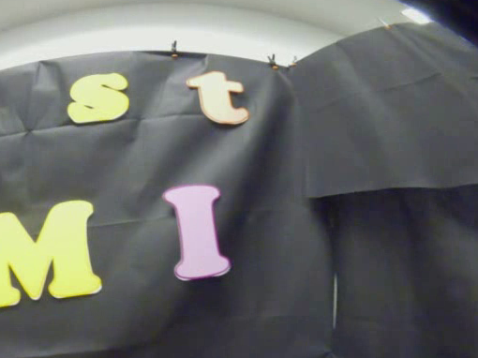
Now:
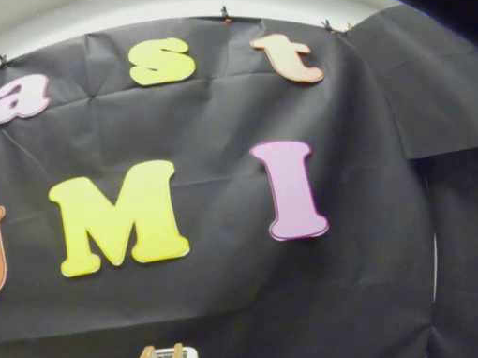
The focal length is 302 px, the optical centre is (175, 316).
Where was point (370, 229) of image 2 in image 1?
[272, 267]
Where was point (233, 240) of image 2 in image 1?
[142, 279]
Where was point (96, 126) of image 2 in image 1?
[27, 162]
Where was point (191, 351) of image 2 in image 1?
out of view
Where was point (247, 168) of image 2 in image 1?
[160, 211]
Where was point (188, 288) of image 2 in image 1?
[99, 322]
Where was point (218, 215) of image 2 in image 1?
[130, 255]
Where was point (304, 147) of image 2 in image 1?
[213, 191]
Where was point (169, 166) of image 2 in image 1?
[88, 206]
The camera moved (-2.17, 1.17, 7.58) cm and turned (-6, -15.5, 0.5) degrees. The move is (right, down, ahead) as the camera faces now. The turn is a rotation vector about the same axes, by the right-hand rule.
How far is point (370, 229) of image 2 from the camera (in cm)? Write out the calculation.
Match in image 1: (272, 267)
Lens distortion: too large to triangulate
Depth by eye ≈ 70.1 cm
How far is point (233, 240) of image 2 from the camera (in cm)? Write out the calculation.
Match in image 1: (142, 279)
Lens distortion: too large to triangulate
Depth by eye ≈ 75.0 cm
